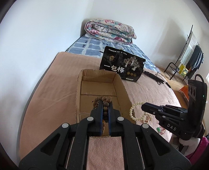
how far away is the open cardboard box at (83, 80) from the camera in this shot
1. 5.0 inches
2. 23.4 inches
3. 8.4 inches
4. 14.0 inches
4
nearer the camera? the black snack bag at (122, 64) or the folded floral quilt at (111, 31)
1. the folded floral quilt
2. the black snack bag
2
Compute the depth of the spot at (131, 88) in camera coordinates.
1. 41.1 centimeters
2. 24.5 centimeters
1
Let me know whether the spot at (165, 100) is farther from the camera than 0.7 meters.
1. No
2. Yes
1
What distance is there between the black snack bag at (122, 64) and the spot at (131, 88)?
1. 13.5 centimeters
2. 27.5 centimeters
1
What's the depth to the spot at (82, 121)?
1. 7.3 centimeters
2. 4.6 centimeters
1
